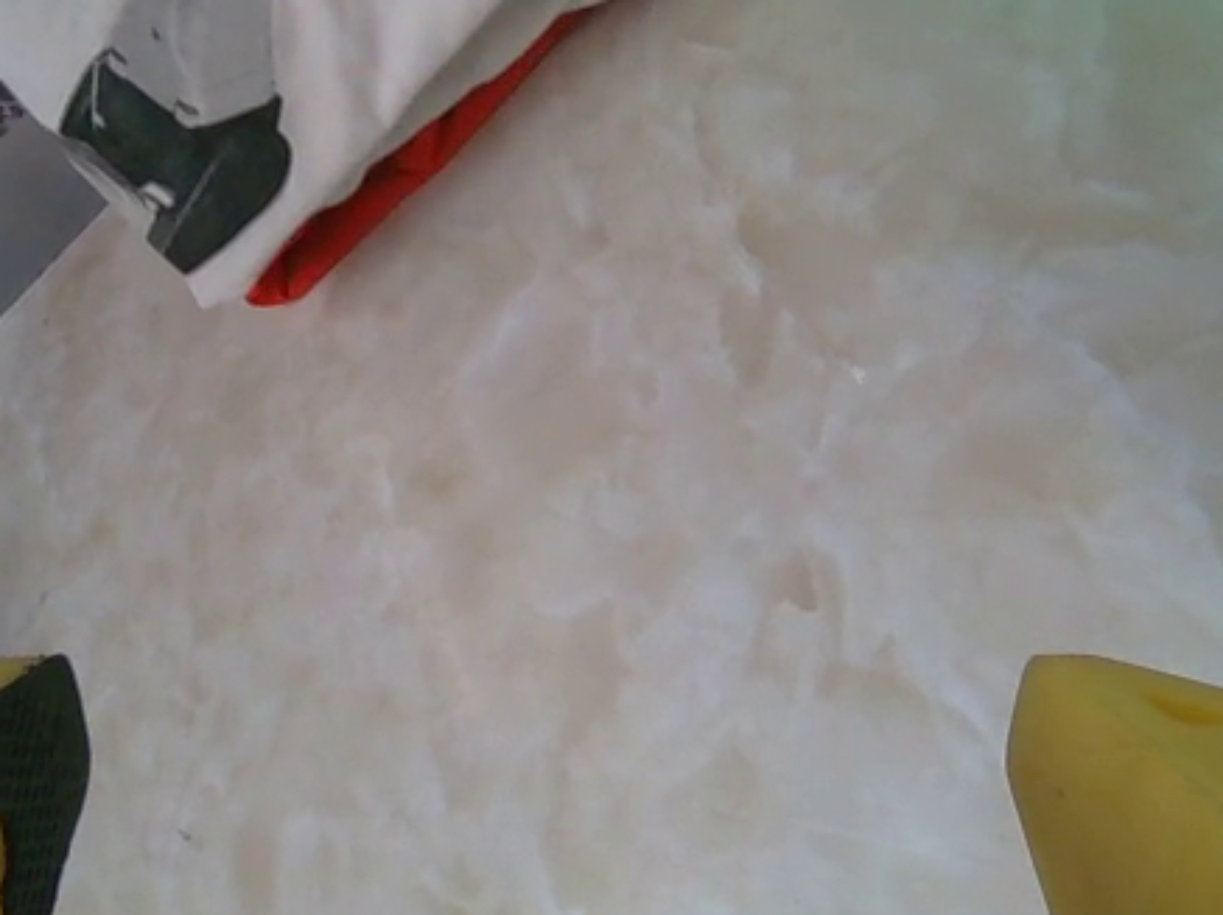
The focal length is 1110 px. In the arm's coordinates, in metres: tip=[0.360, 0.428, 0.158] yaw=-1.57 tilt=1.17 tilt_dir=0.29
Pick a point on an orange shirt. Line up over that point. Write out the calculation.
Orange shirt: pixel (379, 205)
Where the gripper would land: (1013, 899)
Offset right in the picture ≈ -0.154 m
Offset up in the picture ≈ 0.224 m
Picture right, in the arm's axes = (cos(yaw), sin(yaw)) = (cos(-1.57), sin(-1.57)) = (0.001, -1.000)
Picture up, in the arm's axes = (-sin(yaw), cos(yaw)) = (1.000, 0.001)
Move = offset right * picture right + offset up * picture up = -0.154 * (0.001, -1.000) + 0.224 * (1.000, 0.001) = (0.224, 0.154) m
Target = tip + move = (0.360, 0.428) + (0.224, 0.154) = (0.584, 0.582) m
Distance to move = sqrt(0.224^2 + 0.154^2) = 0.272 m
Lined up already (within 0.02 m)? 0.272 >= 0.02, so no
